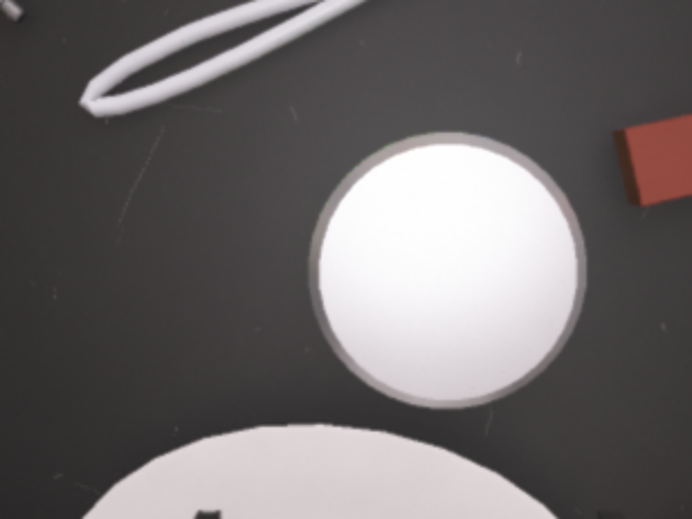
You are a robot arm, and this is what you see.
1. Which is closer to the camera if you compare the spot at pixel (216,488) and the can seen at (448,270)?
can seen at (448,270)
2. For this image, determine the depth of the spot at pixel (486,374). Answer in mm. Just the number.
221
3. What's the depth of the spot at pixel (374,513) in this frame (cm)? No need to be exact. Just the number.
26
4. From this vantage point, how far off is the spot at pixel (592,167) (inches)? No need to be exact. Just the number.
10
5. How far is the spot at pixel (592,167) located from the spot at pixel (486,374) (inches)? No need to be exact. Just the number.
3
